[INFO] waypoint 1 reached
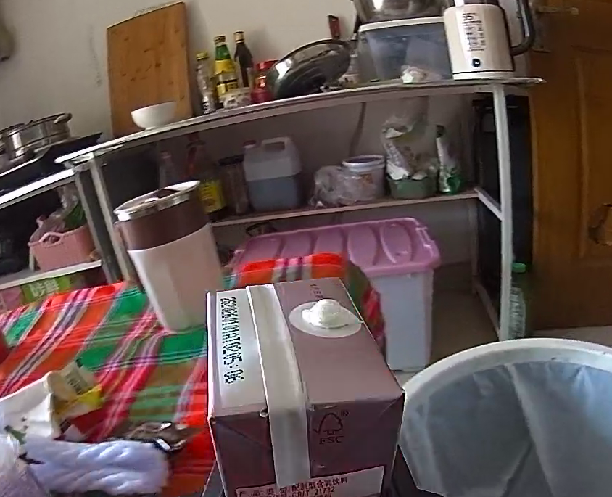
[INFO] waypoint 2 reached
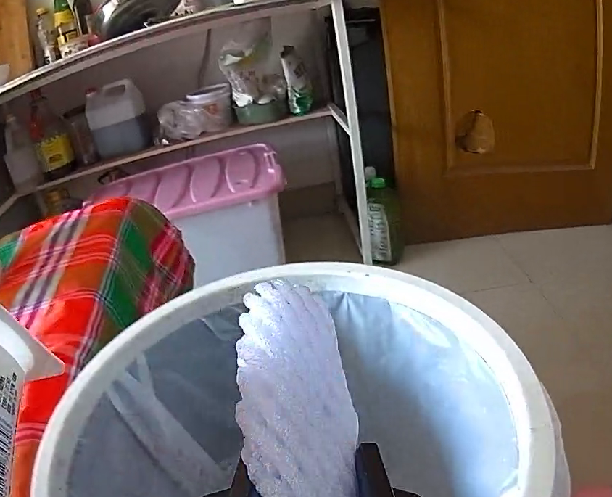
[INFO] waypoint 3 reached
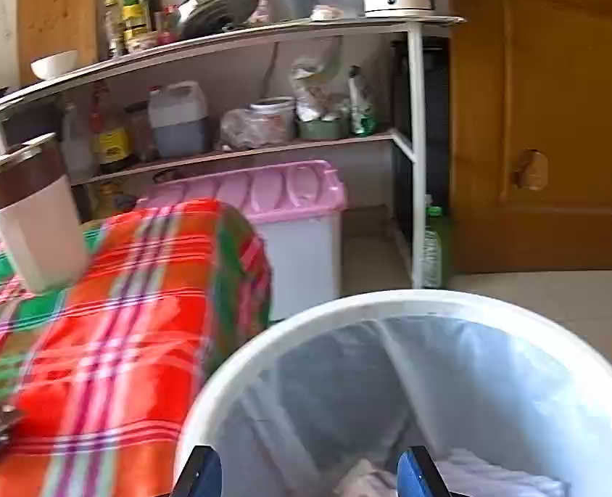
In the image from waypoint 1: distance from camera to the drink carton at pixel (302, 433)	3.0 in.
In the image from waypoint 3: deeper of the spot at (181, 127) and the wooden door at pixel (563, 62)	The spot at (181, 127).
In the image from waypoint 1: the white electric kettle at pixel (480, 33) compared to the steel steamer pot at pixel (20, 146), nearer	The white electric kettle.
